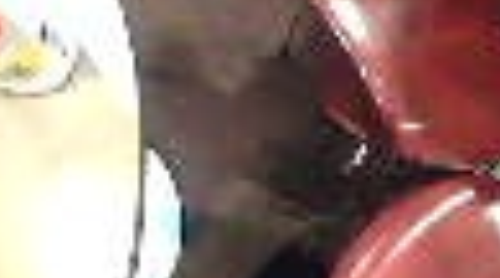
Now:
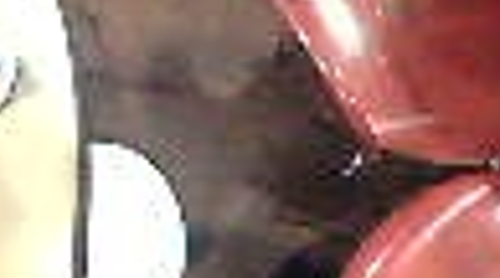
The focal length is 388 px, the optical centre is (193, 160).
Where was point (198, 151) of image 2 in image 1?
[198, 140]
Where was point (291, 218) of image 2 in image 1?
[284, 209]
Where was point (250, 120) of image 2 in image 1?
[248, 114]
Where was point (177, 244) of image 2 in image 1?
[173, 228]
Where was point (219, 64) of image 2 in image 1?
[221, 58]
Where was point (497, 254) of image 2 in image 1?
[481, 254]
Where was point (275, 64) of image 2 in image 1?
[277, 62]
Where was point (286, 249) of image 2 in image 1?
[277, 238]
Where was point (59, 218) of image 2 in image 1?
[116, 201]
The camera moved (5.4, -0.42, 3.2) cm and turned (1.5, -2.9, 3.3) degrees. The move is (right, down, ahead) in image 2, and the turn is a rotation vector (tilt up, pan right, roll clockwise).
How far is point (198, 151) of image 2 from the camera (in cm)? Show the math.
In image 1: (198, 140)
Lens distortion: small
Without the rotation = (198, 140) rotated by (-1.5, 2.9, -3.3) degrees = (217, 149)
Shift in x = 217 - 198 = 19 px
Pixels from centre = 217 - 193 = 24 px
Depth = (focal length × move right - pixels from centre × move ahead) / shift = (388 × 5.4 - 24 × 3.2) / 19 = (2095.2 - 76.8) / 19 = 2018.4 / 19 = 106.2 cm
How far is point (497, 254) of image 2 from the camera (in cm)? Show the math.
In image 1: (481, 254)
Lens distortion: too large to triangulate
Depth by eye ≈ 50.4 cm
